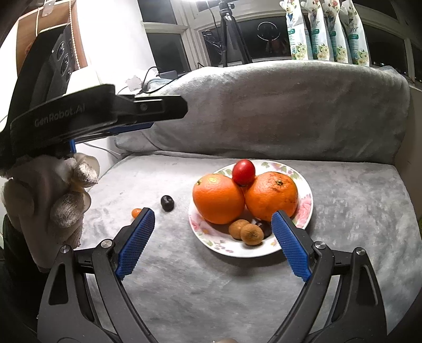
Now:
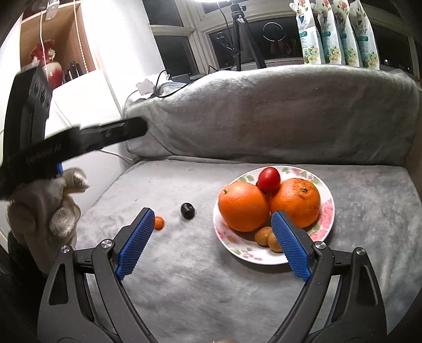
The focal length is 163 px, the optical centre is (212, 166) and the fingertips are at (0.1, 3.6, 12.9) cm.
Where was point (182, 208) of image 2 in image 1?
[161, 201]
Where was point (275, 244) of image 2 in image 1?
[246, 237]
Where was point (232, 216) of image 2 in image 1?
[206, 208]
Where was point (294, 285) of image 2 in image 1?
[269, 281]
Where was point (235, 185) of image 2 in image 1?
[208, 176]
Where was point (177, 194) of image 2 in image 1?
[159, 188]
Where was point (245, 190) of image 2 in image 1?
[218, 182]
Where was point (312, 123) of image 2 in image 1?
[295, 118]
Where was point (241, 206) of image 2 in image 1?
[214, 198]
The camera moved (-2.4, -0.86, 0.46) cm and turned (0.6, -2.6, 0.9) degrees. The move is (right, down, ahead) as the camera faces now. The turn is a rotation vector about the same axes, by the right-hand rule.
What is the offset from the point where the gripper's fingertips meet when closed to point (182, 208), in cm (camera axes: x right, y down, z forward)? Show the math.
Match in image 1: (161, 201)
Lens distortion: small
Without the rotation = (161, 201) rotated by (-0.6, 2.6, -0.9) degrees = (169, 203)
Disparity in x = 169 - 182 = -13 px
Pixels from centre = 169 - 212 = -43 px
Depth = (focal length * move right - pixels from centre * move ahead) / disparity = (163 * (-2.4) - (-43) * 0.46) / (-13) = (-391.2 - (-19.78)) / (-13) = -371.42 / (-13) = 28.6 cm
Right of the camera: about -5.4 cm
Down from the camera: about 7.7 cm
From the fingertips = (right, down, depth) - fingertips = (-5.4, 7.7, 28.6) - (0.1, 3.6, 12.9) = (-5.5, 4.1, 15.7) cm
Between the fingers? no
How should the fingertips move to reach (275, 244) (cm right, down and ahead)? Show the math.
Match in image 1: (246, 237)
Lens distortion: too large to triangulate
Depth by eye: about 16.2 cm
Right of the camera: about 7.3 cm
Down from the camera: about 9.0 cm
From the fingertips = (right, down, depth) - fingertips = (7.3, 9.0, 16.2) - (0.1, 3.6, 12.9) = (7.2, 5.4, 3.3) cm
Between the fingers? no
